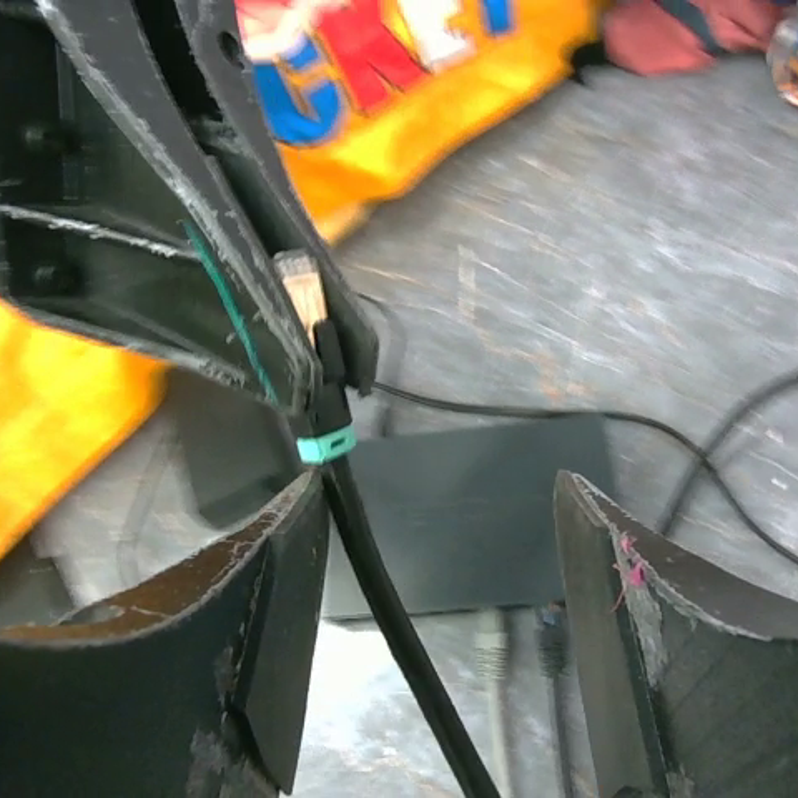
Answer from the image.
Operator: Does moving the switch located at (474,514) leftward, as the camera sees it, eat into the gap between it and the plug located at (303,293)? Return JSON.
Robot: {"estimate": "yes"}
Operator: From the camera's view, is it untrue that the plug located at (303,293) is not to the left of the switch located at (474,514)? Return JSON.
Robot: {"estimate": "yes"}
